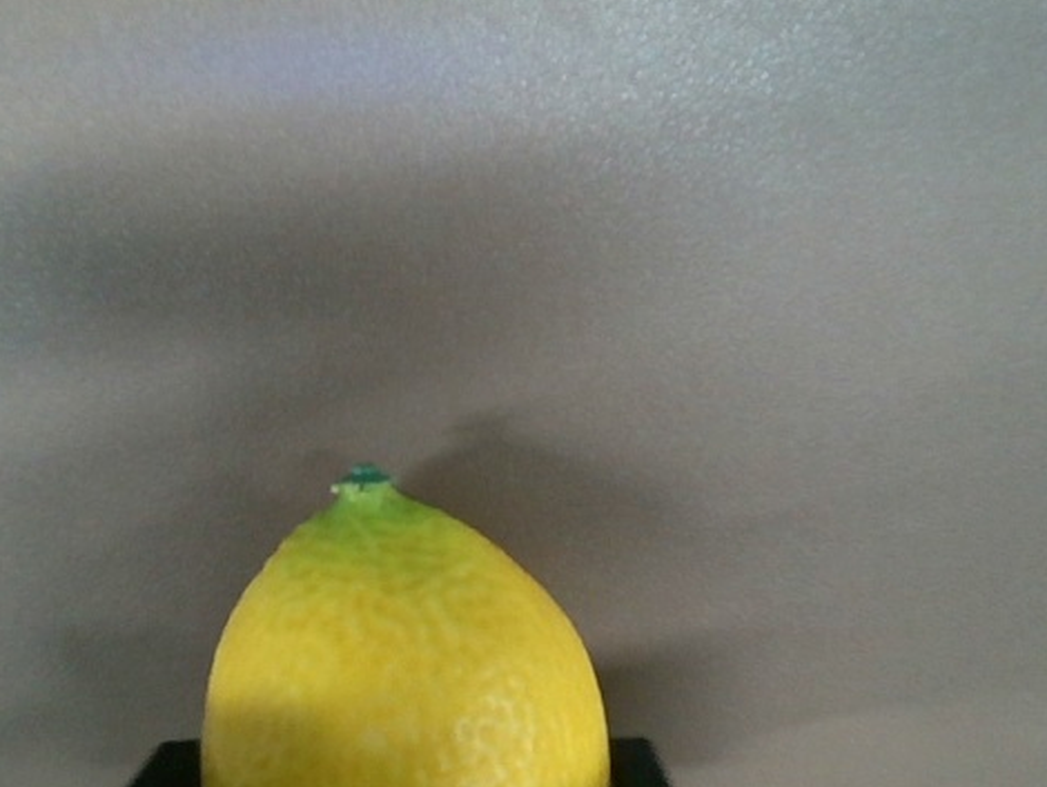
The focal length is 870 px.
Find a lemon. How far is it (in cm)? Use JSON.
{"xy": [406, 727], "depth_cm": 11.7}
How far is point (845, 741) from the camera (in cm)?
17.7
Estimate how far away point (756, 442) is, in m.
0.155
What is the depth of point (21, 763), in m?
0.181
